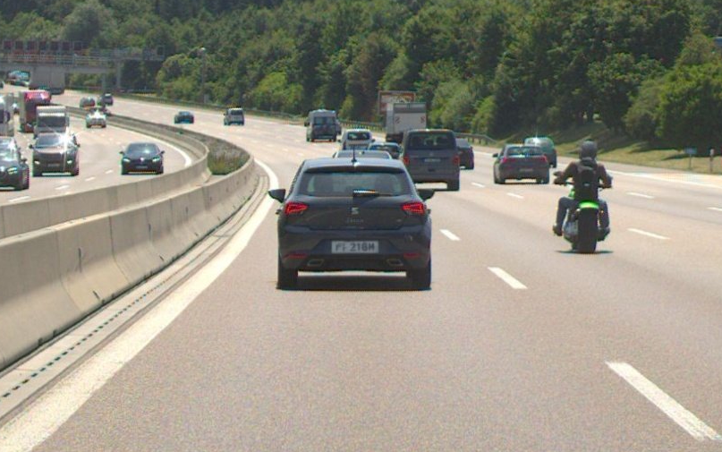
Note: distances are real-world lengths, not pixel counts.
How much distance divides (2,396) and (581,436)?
4.15 metres

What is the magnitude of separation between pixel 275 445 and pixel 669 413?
314 cm

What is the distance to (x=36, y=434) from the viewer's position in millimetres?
17320

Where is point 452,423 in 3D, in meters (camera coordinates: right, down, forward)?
(0.54, 1.17, 18.18)

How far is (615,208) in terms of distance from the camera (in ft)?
145

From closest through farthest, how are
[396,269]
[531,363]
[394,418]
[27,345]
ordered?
[394,418]
[27,345]
[531,363]
[396,269]

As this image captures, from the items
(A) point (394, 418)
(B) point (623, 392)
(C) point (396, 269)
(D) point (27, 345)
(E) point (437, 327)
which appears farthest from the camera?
(C) point (396, 269)

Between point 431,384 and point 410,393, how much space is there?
3.05 ft

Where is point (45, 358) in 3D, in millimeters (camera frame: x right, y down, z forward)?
(-2275, 945, 22116)

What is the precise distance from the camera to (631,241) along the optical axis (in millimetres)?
43515

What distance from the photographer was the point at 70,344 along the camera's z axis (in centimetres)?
2386

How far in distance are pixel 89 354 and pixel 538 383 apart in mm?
4562

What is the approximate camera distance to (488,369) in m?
22.8

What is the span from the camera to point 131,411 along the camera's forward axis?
18881 mm

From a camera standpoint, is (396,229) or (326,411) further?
(396,229)

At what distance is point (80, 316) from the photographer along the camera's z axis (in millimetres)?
25747

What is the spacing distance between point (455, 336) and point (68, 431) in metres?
9.66

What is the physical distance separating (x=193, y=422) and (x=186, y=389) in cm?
252

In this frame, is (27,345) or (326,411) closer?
(326,411)

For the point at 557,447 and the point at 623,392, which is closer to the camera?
the point at 557,447

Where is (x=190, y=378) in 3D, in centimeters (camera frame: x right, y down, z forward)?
(-121, 107, 2173)

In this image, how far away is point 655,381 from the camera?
2152 cm

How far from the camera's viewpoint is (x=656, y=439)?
56.0ft
